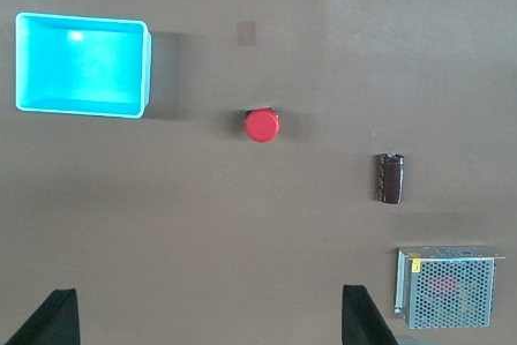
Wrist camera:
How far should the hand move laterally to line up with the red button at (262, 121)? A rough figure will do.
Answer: 3 centimeters right, more or less.
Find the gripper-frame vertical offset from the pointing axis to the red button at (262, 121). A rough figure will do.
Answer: Go 4 centimeters up.
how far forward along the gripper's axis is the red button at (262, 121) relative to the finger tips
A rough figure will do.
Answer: Approximately 35 centimeters.
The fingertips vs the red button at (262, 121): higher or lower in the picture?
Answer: The fingertips are lower in the picture.
